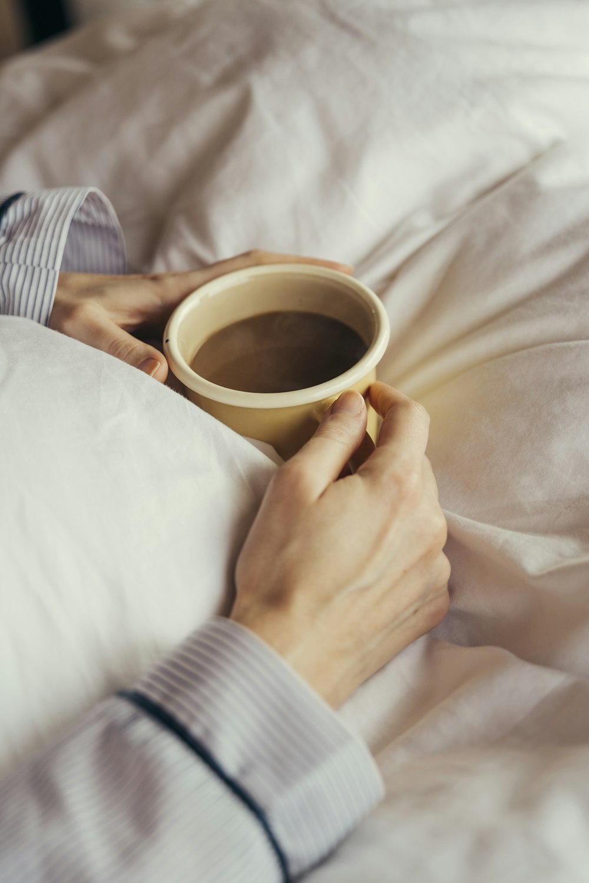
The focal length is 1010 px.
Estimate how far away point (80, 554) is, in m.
0.35
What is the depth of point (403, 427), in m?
0.39
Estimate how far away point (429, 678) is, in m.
0.39
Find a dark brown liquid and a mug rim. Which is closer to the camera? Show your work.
Dark brown liquid: pixel (278, 351), depth ≈ 45.6 cm
Mug rim: pixel (293, 394), depth ≈ 38.9 cm
Depths: 38.9 < 45.6
Closer: mug rim
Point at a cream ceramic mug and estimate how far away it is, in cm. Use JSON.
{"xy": [273, 298], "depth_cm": 46.0}
